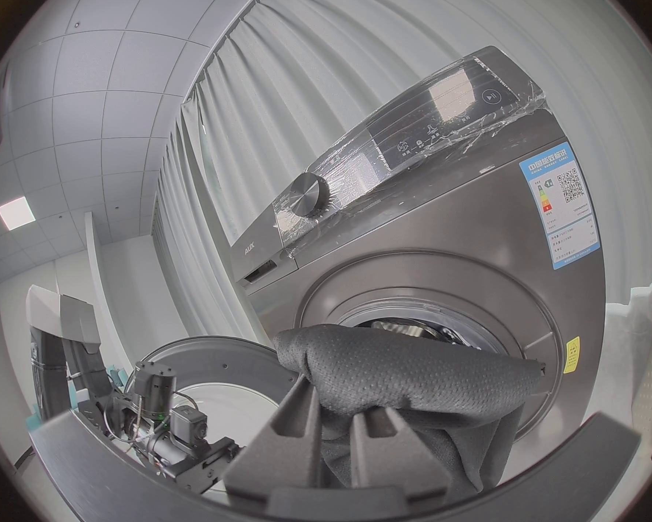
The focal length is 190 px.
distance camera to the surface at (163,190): 184.2 cm
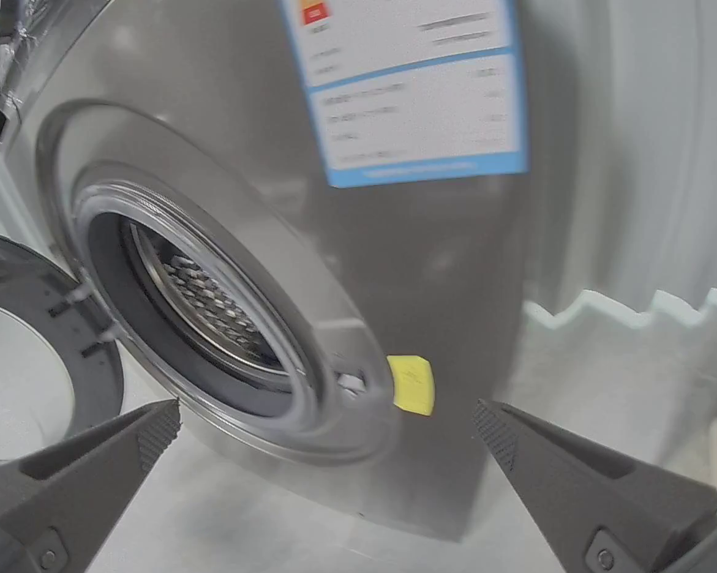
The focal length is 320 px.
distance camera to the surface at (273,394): 39.4 cm
